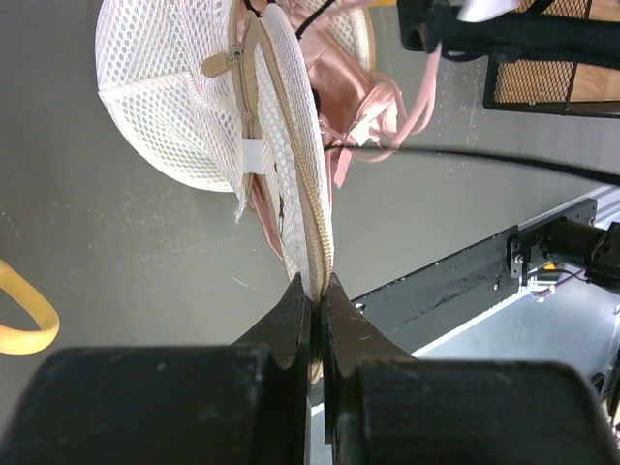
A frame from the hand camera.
Input: Compare the depth of the spot at pixel (502, 198) and the spot at pixel (162, 306). Which is farther?
Output: The spot at pixel (502, 198).
Input: depth from camera for the spot at pixel (164, 193)
Output: 0.298 metres.
Input: Check if the spot at pixel (604, 358) is closer to camera than the spot at pixel (374, 112).
Output: No.
Input: Out of the spot at pixel (251, 291) and the spot at pixel (159, 441), which one is the farther away?
Output: The spot at pixel (251, 291).
Input: If I drew a straight line from the spot at pixel (251, 291) to the spot at pixel (604, 358), how long would it be?
Output: 0.866 metres.
Input: Q: distance between the spot at pixel (162, 306) and the spot at pixel (502, 198)?
Output: 0.430 metres.
